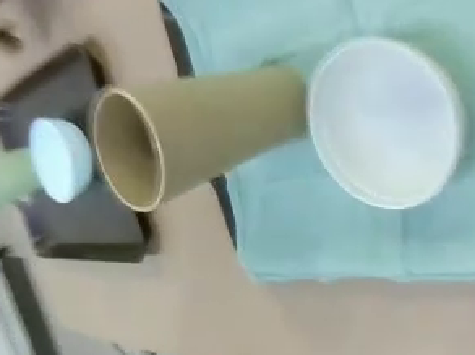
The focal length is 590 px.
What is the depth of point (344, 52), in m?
0.382
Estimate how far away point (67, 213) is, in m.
0.878
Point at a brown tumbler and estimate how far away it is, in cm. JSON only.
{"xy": [166, 136], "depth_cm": 36.9}
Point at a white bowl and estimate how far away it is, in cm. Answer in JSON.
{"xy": [386, 111], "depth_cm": 42.6}
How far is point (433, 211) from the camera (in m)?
0.425
